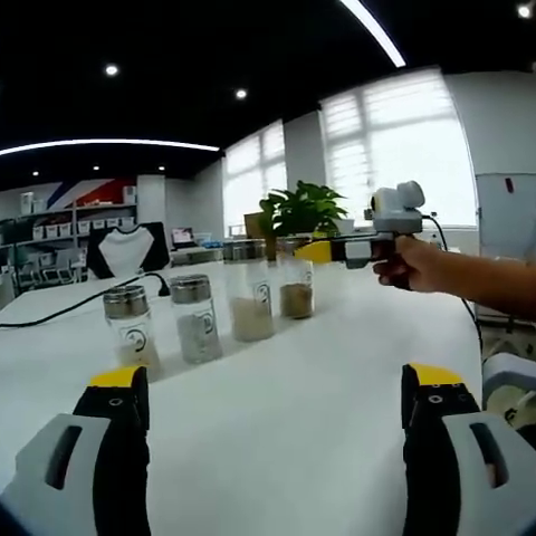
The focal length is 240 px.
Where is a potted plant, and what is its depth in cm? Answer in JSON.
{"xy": [309, 209], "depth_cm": 94.5}
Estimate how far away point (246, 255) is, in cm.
26.4
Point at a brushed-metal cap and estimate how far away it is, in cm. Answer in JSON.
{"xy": [188, 289], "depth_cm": 21.7}
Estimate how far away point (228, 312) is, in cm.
39.2
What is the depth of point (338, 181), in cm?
256.9
